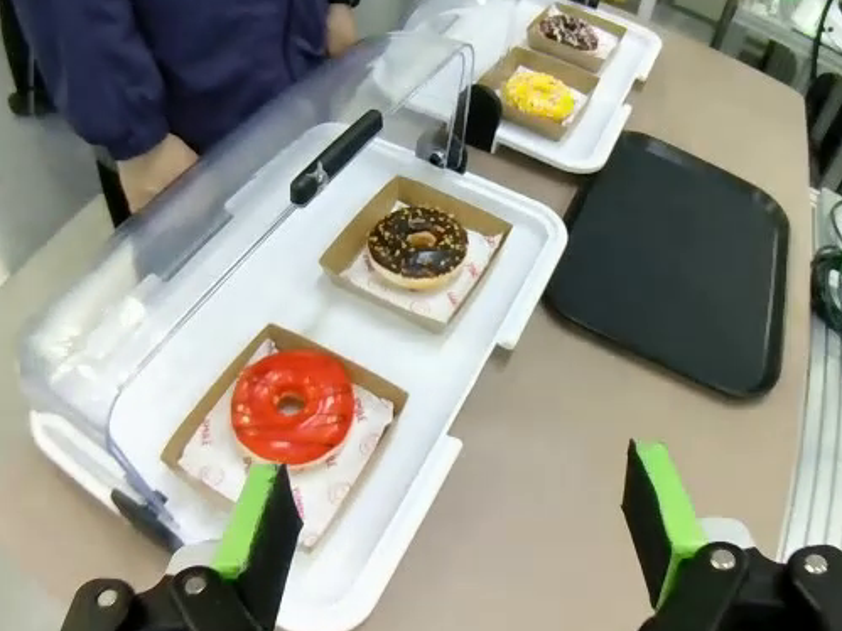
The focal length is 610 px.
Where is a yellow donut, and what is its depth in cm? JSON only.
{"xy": [535, 93], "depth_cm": 73.9}
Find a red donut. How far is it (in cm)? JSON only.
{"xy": [292, 402], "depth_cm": 45.2}
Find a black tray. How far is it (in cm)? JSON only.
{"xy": [670, 270], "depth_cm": 62.5}
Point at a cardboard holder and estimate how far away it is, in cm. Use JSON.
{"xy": [409, 191], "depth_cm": 61.1}
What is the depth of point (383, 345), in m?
0.520
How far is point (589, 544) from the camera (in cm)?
43.5
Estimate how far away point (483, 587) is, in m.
0.407
